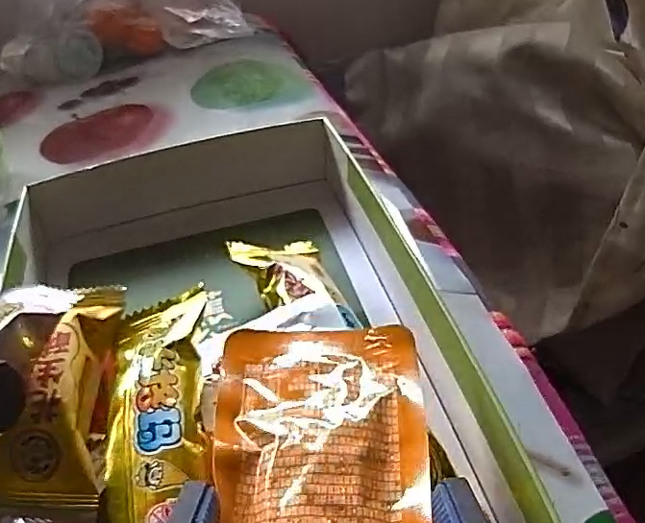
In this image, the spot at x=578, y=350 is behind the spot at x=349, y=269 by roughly 0.288 metres.
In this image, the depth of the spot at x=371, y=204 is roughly 0.229 metres.
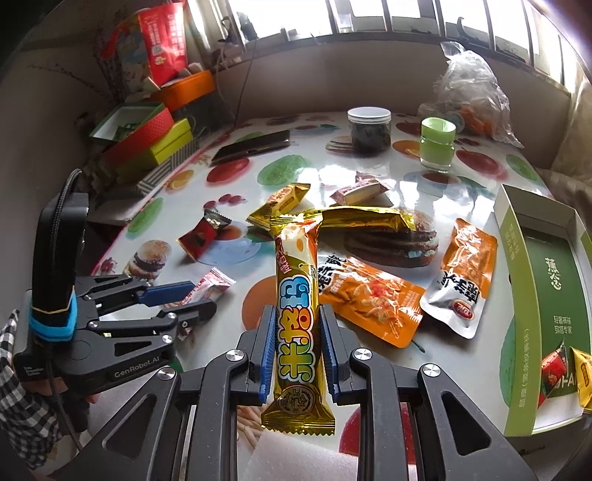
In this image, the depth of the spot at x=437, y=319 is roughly 0.136 metres.
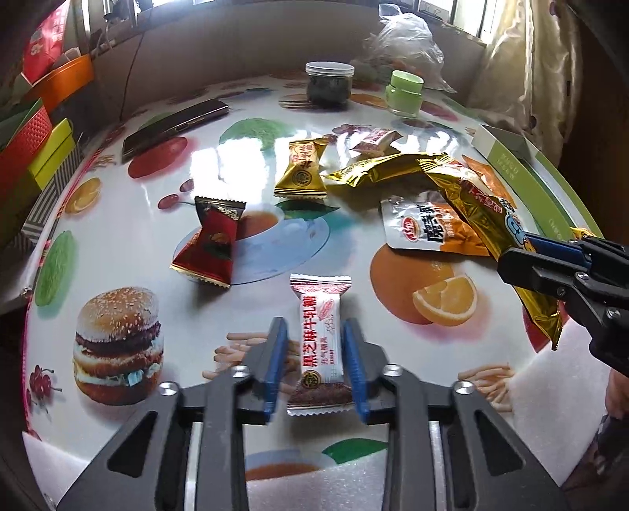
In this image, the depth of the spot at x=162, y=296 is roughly 0.134 metres.
